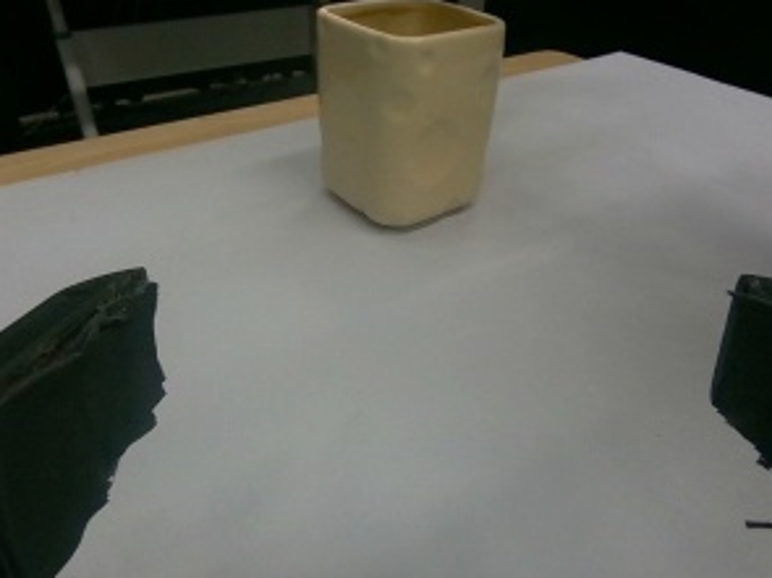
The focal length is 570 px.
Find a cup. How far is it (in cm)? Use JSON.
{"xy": [412, 103], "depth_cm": 28.6}
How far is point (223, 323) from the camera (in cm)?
26.8
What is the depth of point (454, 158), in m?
0.321
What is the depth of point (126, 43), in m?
1.561
